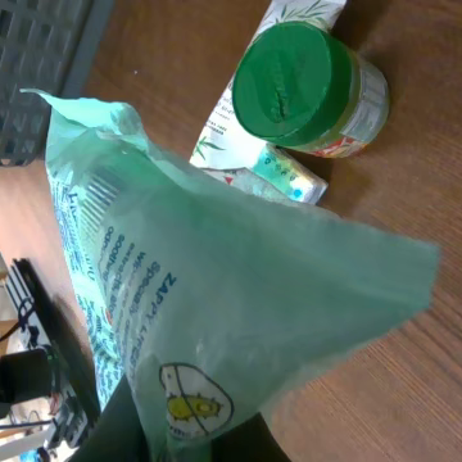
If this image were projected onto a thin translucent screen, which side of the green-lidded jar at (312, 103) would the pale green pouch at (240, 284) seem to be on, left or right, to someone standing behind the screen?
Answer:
right
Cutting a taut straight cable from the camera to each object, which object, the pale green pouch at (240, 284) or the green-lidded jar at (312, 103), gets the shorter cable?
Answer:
the pale green pouch
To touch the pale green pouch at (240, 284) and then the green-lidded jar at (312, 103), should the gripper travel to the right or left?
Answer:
right
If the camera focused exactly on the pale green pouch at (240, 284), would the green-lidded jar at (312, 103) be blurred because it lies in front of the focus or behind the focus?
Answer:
behind the focus
